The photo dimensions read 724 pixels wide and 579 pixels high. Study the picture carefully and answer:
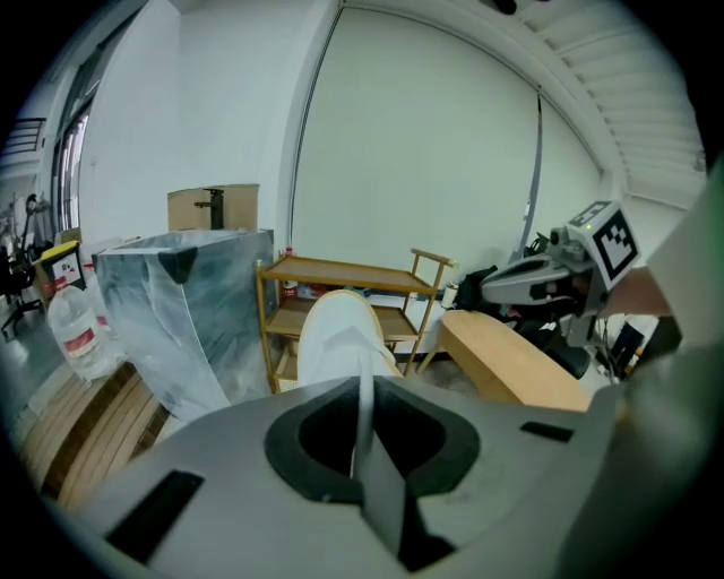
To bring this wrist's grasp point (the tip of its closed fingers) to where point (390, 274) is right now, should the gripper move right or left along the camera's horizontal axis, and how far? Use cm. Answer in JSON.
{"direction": "right", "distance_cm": 11.9}

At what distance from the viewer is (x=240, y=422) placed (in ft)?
0.14

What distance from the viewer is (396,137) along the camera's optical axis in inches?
29.19

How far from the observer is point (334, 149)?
735mm

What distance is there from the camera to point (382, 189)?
2.803ft

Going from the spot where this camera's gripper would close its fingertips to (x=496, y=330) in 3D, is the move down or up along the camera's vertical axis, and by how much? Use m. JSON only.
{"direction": "down", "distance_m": 0.183}

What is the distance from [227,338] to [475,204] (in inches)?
57.20

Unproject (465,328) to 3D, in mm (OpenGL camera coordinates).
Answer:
(549, -207, -833)

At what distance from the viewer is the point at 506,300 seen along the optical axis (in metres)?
0.16

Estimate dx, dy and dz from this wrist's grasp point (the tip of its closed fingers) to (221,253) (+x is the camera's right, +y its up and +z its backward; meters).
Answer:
(-0.379, 0.149, -0.252)

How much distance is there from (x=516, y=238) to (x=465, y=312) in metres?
0.82

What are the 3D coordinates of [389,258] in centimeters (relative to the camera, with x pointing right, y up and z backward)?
(15.7, 19.6, -102.5)

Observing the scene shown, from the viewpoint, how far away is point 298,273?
0.59m

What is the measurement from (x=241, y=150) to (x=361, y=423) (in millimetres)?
1008

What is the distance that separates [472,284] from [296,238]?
1185 millimetres

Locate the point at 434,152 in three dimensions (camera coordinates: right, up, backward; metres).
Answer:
(0.414, 0.810, -0.792)

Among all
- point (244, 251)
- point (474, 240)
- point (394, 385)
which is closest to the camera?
point (394, 385)

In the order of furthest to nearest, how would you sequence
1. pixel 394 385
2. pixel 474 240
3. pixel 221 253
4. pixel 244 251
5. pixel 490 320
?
pixel 474 240, pixel 490 320, pixel 244 251, pixel 221 253, pixel 394 385

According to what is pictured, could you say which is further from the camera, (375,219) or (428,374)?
(428,374)

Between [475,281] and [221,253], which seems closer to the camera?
[221,253]

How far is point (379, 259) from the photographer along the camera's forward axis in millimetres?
1018

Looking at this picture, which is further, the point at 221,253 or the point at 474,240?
the point at 474,240

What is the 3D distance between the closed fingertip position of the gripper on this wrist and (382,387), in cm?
1.8

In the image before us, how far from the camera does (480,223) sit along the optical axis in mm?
1007

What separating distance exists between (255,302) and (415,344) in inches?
27.93

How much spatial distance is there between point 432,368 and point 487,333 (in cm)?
50.5

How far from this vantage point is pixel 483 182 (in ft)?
2.93
